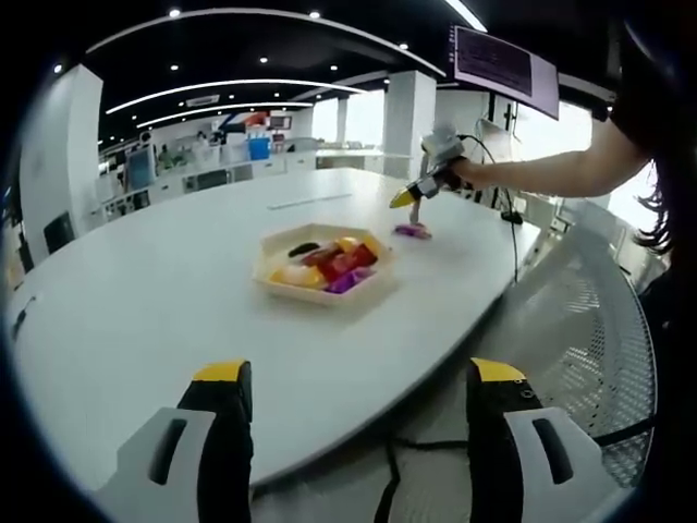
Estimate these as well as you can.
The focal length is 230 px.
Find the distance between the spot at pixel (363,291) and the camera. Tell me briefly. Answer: The camera is separated from the spot at pixel (363,291) by 287 millimeters.
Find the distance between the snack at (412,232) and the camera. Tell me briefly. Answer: The camera is separated from the snack at (412,232) by 488 millimeters.
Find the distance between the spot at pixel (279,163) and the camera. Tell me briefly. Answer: The camera is separated from the spot at pixel (279,163) by 2278 millimeters.
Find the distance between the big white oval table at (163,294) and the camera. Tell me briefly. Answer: The camera is separated from the big white oval table at (163,294) by 260 millimeters.
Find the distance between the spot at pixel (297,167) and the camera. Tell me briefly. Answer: The camera is separated from the spot at pixel (297,167) by 2433 millimeters.
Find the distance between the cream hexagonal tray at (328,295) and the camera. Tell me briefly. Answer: The camera is separated from the cream hexagonal tray at (328,295) by 258 millimeters.
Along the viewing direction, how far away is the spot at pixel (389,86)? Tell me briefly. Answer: In this image, the depth of the spot at pixel (389,86) is roughly 3618 millimeters.
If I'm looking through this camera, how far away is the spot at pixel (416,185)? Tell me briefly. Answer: In camera coordinates, the spot at pixel (416,185) has a depth of 406 millimeters.
